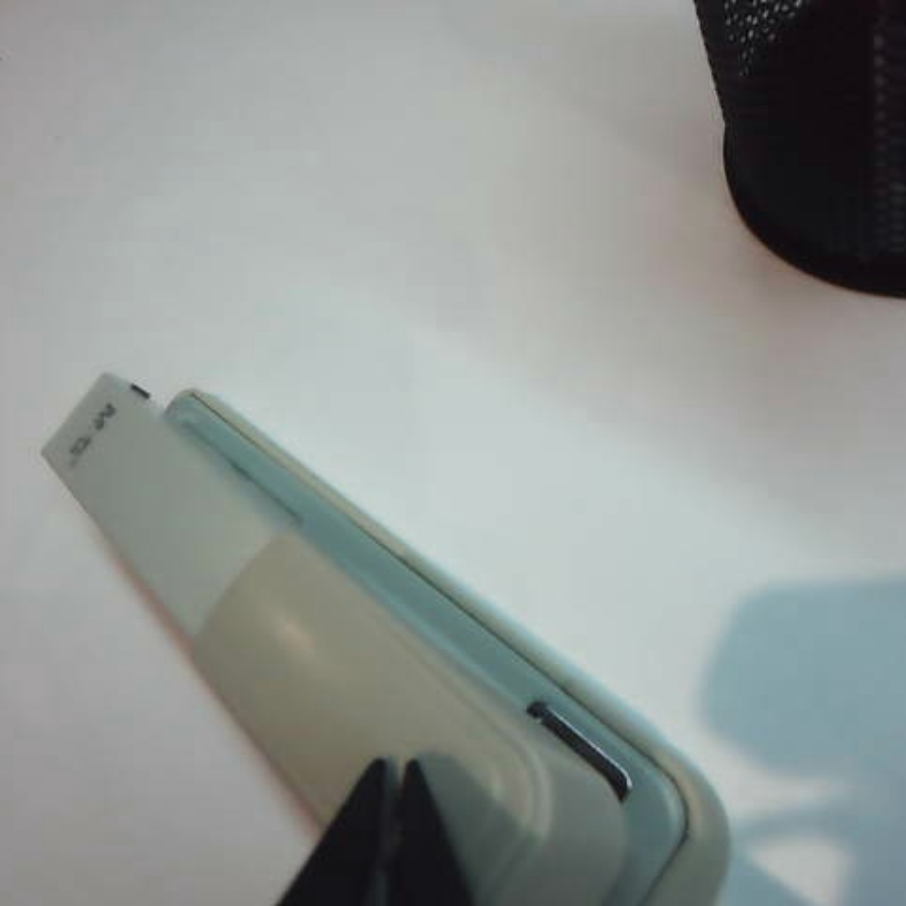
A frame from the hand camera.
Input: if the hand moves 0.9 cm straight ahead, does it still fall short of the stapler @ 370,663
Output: yes
